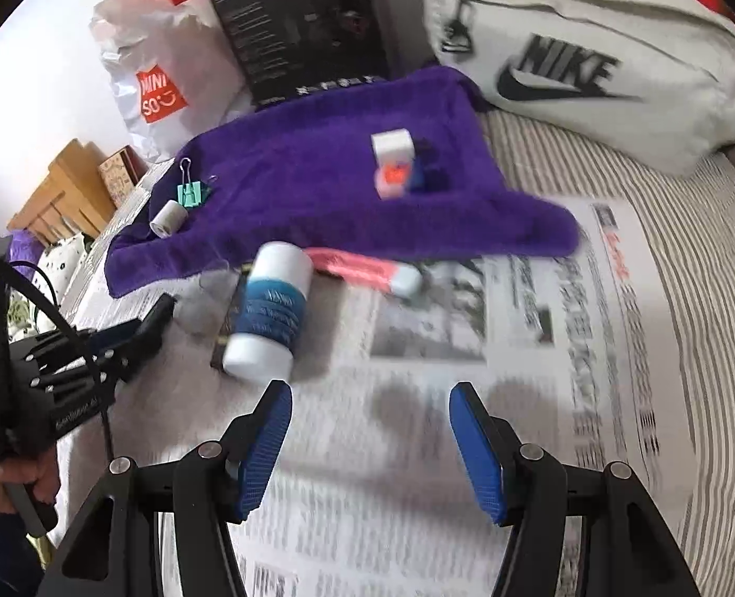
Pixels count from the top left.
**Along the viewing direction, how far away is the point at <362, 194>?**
Approximately 23cm.

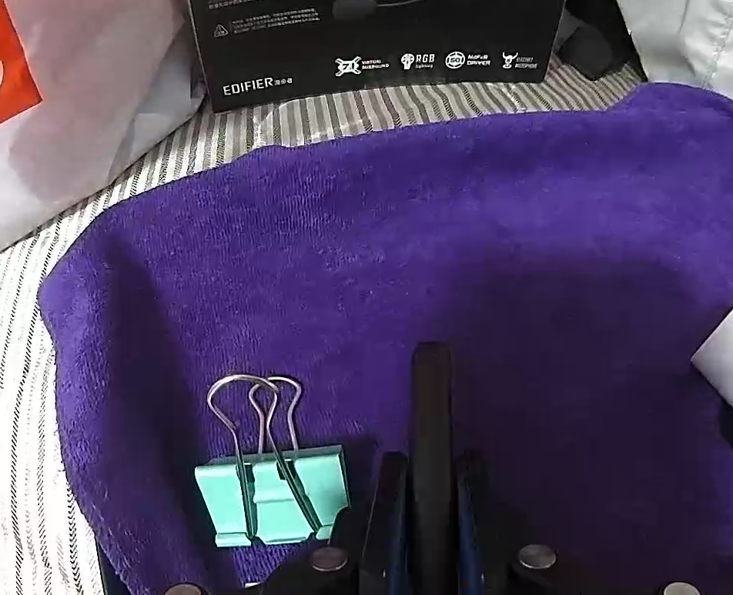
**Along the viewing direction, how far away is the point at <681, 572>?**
Approximately 11cm.

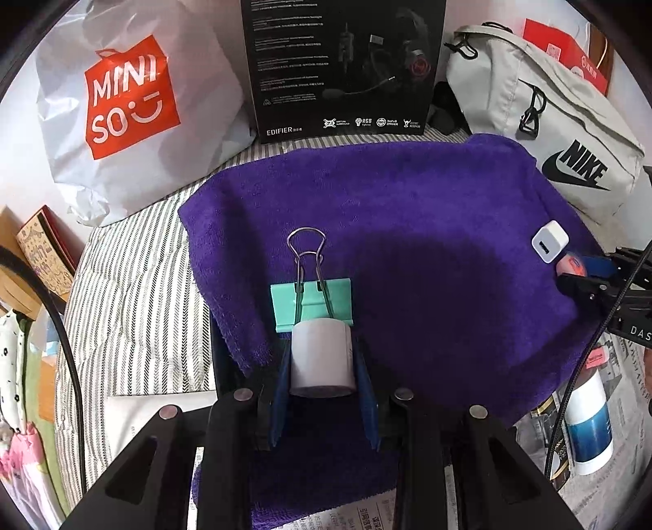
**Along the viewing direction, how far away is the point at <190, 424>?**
Approximately 6cm.

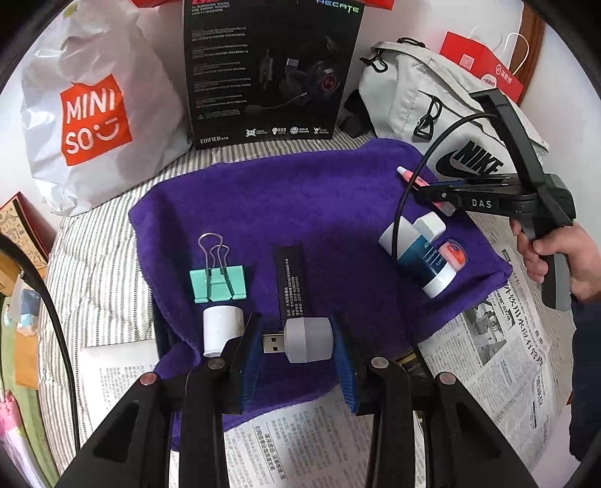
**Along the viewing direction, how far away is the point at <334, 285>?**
Approximately 19cm.

